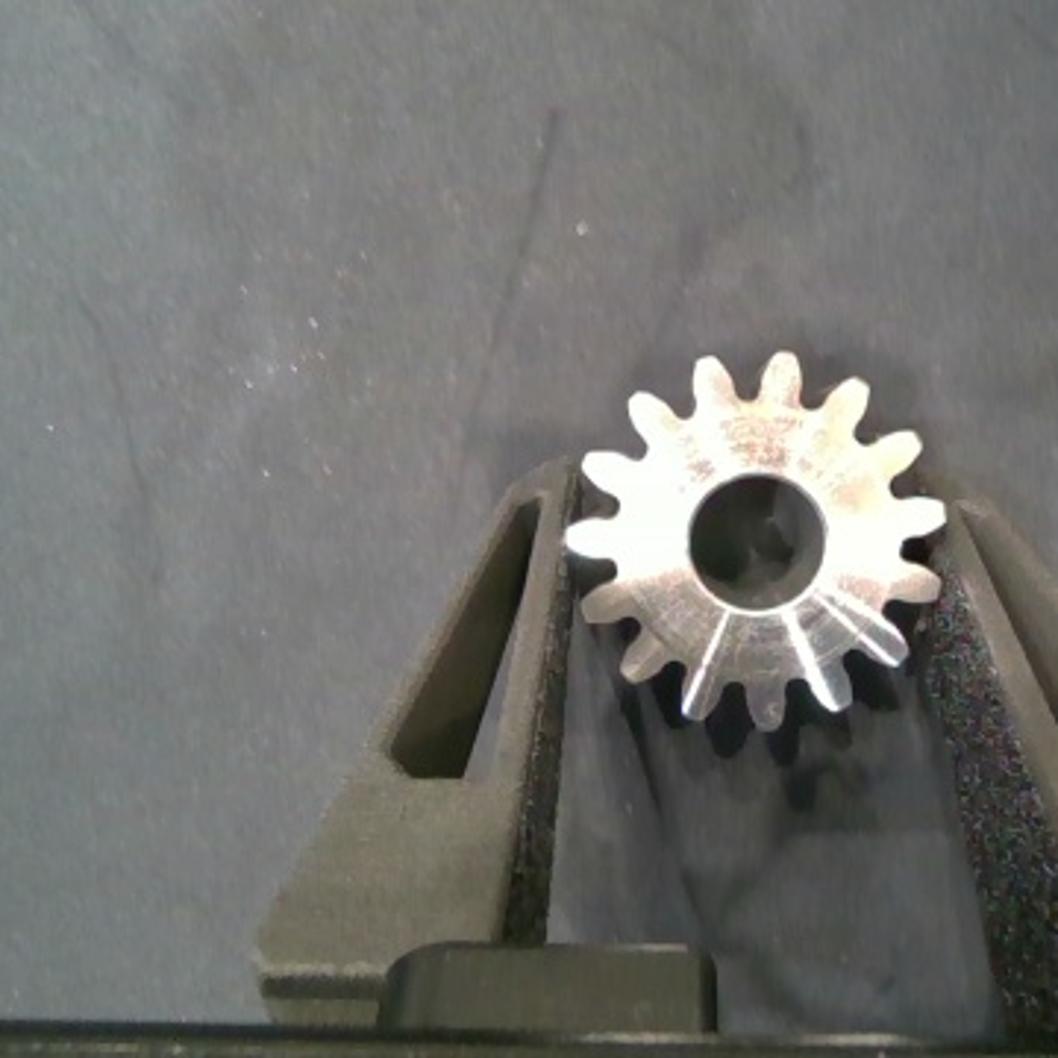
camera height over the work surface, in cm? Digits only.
13.1
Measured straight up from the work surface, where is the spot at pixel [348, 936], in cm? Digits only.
6.8
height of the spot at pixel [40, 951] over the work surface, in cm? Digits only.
0.0
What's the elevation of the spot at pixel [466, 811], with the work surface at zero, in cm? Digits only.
6.0
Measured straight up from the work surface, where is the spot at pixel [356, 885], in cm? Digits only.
6.5
